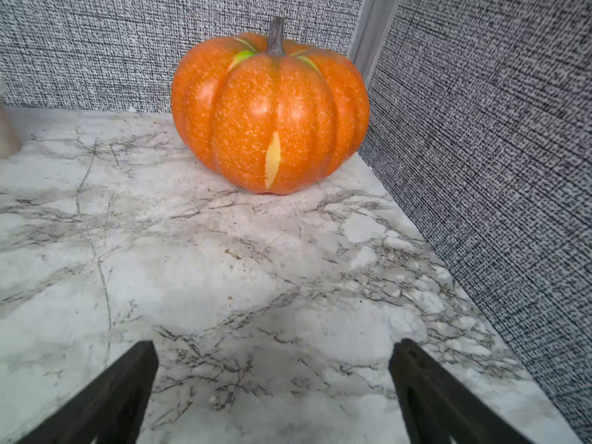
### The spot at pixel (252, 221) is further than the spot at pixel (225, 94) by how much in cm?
approx. 6.3 centimetres

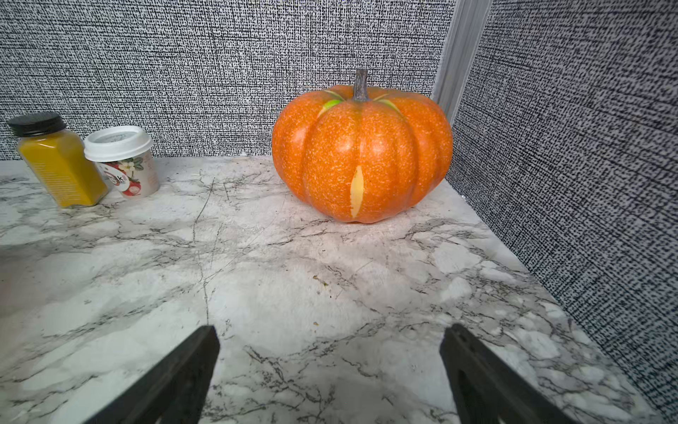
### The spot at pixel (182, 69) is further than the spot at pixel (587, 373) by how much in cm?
approx. 18.2 centimetres

